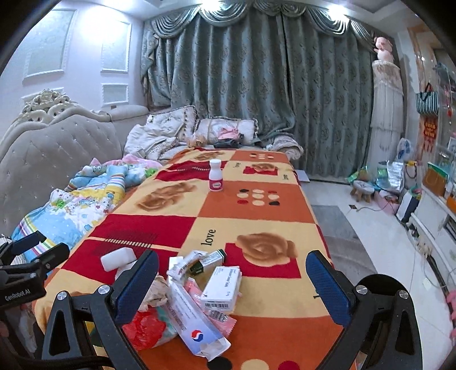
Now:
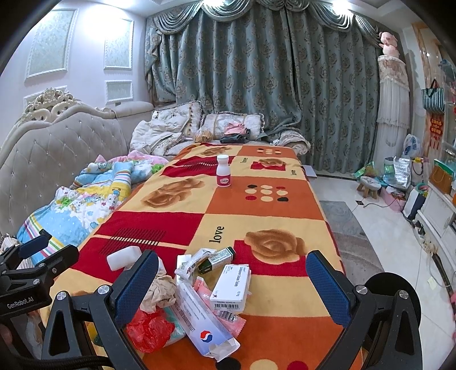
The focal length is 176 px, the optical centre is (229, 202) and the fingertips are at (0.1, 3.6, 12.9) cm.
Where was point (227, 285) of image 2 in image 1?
[217, 285]
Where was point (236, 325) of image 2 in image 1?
[227, 325]
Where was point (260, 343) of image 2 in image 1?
[251, 343]
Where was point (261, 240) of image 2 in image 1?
[252, 242]
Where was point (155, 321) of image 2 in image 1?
[147, 319]
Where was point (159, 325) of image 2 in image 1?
[151, 323]
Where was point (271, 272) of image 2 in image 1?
[262, 274]
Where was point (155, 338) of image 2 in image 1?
[146, 336]
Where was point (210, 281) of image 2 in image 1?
[201, 282]
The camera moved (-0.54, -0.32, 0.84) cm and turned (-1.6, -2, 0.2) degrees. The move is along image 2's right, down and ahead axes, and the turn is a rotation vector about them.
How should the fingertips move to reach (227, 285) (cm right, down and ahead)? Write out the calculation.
Same point in image 1: (217, 285)
Lens distortion: small
Corrected for the turn = (217, 285) rotated by (1.6, 2, -0.2) degrees = (224, 279)
Disparity in y = 279 - 285 = -6 px, too small to triangulate
Depth ~ 23.3 cm
Right of the camera ~ -0.3 cm
Down from the camera ~ 11.9 cm
From the fingertips = (right, down, depth) - fingertips = (-0.3, 11.9, 23.3) - (0.1, 3.6, 12.9) = (-0.4, 8.3, 10.4) cm
Would closing now pinch that exact spot? no
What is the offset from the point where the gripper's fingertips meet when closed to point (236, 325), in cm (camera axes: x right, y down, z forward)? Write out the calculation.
Same point in image 1: (227, 325)
Lens distortion: too large to triangulate
Depth ~ 20.3 cm
Right of the camera ~ 1.0 cm
Down from the camera ~ 17.3 cm
From the fingertips = (right, down, depth) - fingertips = (1.0, 17.3, 20.3) - (0.1, 3.6, 12.9) = (0.9, 13.7, 7.4) cm
Would closing now pinch that exact spot? no
